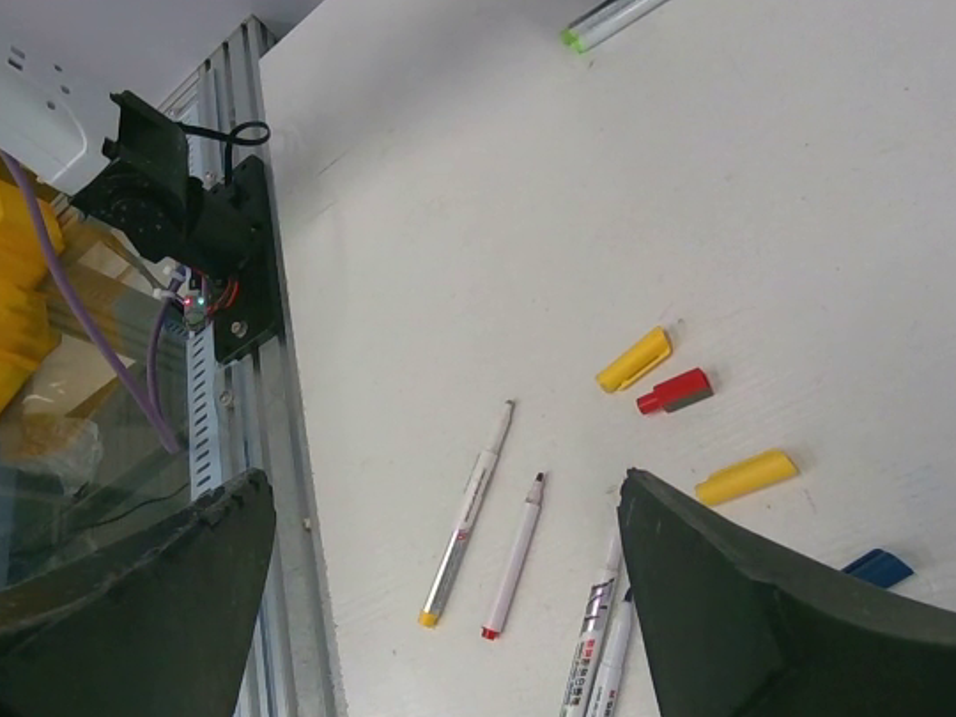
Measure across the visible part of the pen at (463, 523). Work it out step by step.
Actual size ≈ 12.9 cm
Edges: (427, 625), (508, 400)
Size in pixels = √((508 - 427)² + (625 - 400)²) = 239 px
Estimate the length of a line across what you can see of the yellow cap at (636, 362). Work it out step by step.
Actual size ≈ 4.0 cm
Edges: (603, 389), (667, 338)
Size in pixels = √((667 - 603)² + (389 - 338)²) = 82 px
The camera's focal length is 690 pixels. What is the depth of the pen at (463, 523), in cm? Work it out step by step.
Distance = focal length × actual size / size in pixels = 690 × 12.9 / 239 = 37.2 cm
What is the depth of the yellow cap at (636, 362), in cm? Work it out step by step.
Distance = focal length × actual size / size in pixels = 690 × 4.0 / 82 = 33.7 cm
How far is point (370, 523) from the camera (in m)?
0.419
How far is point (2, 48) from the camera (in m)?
0.399
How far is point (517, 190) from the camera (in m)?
0.433
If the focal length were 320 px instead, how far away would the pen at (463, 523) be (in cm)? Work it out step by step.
Distance = focal length × actual size / size in pixels = 320 × 12.9 / 239 = 17.3 cm
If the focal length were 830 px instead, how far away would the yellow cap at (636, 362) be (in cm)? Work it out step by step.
Distance = focal length × actual size / size in pixels = 830 × 4.0 / 82 = 40.5 cm
